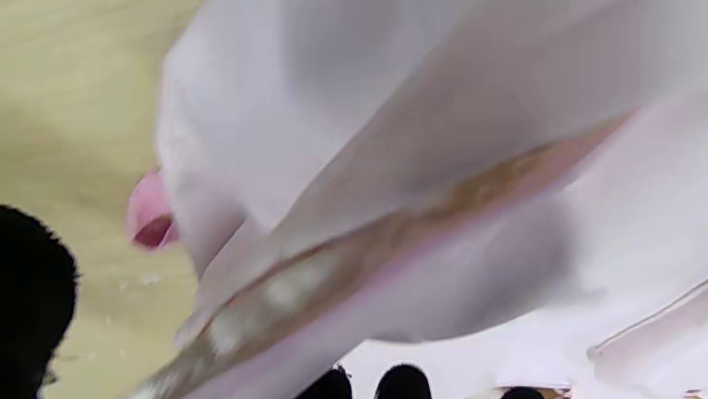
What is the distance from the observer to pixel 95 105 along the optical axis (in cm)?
22.7

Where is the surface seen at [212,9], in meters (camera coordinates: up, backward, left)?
(0.052, -0.158, 0.039)

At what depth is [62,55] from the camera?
0.204 metres

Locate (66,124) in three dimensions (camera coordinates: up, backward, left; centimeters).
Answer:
(3.1, -24.0, 12.0)

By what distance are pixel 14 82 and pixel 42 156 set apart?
52 millimetres

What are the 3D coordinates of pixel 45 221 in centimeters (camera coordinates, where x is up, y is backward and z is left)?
(-1.4, -32.7, 17.8)

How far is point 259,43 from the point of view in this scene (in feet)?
0.519

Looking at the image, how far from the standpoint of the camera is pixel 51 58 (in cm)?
20.6

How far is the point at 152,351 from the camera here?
1.851 ft

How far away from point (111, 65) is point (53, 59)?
0.021m

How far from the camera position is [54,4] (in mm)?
185

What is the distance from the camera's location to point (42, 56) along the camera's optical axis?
0.206m

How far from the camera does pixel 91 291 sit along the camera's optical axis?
1.379ft

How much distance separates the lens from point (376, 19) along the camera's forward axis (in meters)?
0.150
